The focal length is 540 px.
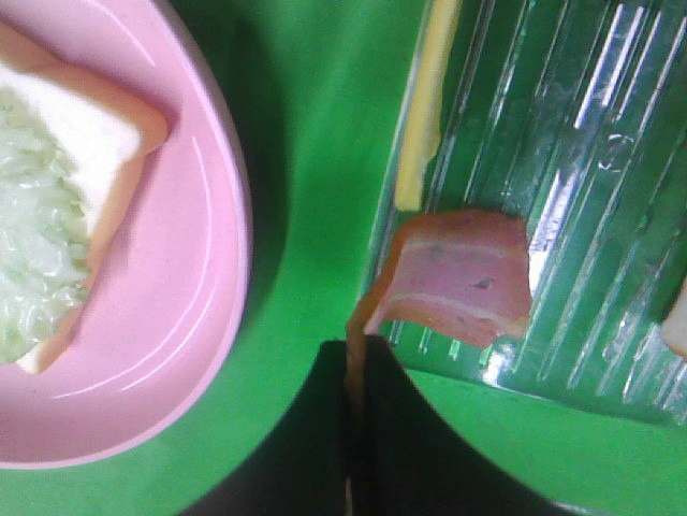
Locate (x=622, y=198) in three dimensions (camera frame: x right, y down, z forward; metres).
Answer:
(0.088, -0.013, 0.171)

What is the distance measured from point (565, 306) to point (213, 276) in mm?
122

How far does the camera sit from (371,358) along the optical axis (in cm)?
10.5

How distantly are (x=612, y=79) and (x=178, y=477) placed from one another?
23.0 cm

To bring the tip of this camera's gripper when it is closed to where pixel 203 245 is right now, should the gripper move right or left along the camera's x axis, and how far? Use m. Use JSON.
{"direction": "left", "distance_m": 0.048}

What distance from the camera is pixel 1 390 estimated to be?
21.6 cm

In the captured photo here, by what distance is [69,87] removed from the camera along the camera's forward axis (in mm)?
157

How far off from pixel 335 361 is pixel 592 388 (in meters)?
0.136

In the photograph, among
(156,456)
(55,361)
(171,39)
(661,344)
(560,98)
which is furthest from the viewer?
(156,456)

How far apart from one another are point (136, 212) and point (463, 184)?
11.2 cm

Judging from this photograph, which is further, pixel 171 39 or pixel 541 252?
pixel 541 252

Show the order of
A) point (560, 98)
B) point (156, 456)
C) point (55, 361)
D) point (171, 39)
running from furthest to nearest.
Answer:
point (156, 456), point (55, 361), point (560, 98), point (171, 39)

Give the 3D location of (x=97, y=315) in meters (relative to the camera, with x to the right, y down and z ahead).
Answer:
(-0.094, 0.029, 0.206)

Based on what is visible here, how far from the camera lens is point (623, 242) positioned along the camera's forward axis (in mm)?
177

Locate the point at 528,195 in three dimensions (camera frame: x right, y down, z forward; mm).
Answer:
(60, -14, 174)

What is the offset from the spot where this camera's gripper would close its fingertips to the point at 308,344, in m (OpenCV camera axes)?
(-0.013, 0.009, 0.084)

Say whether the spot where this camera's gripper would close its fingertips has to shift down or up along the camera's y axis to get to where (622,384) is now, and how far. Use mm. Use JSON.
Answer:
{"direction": "down", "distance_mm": 21}

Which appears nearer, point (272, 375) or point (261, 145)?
point (261, 145)

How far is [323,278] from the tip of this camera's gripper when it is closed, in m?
0.075

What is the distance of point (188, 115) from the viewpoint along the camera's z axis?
165 millimetres

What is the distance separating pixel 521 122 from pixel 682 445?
14.1 centimetres

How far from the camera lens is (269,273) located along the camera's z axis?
0.194 metres

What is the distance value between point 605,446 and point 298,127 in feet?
0.548

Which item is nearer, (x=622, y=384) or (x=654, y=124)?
(x=654, y=124)

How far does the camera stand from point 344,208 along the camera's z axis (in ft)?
0.595

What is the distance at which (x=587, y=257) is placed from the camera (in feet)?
0.590

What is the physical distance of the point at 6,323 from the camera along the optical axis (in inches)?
7.19
